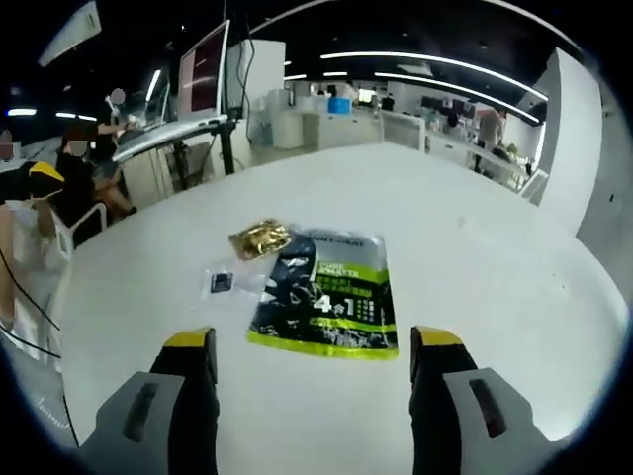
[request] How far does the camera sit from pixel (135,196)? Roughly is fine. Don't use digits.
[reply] forty-five inches
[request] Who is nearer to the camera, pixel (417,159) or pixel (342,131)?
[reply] pixel (417,159)
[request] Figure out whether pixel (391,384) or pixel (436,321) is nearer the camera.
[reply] pixel (391,384)
